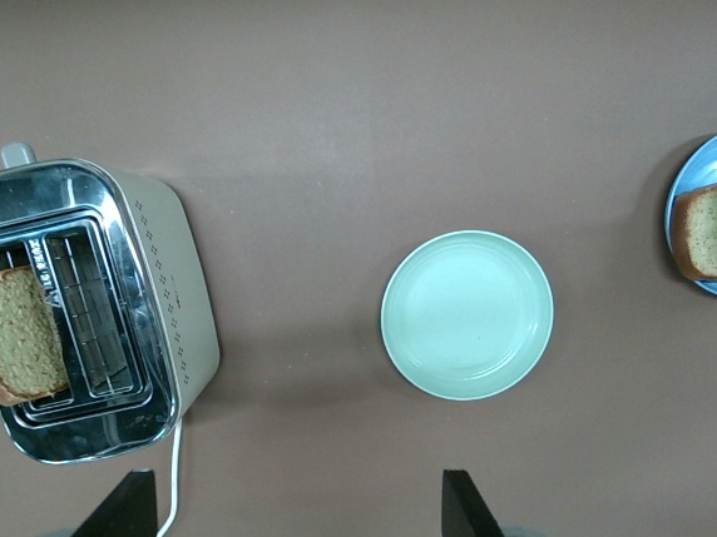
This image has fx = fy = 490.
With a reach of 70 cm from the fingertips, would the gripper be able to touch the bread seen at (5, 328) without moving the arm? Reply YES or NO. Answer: YES
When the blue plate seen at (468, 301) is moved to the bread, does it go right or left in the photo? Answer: left
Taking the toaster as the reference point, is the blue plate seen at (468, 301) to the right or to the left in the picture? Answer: right
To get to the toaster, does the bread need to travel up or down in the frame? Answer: up
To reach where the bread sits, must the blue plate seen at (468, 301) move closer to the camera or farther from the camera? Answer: closer
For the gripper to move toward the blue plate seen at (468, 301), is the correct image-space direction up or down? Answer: up
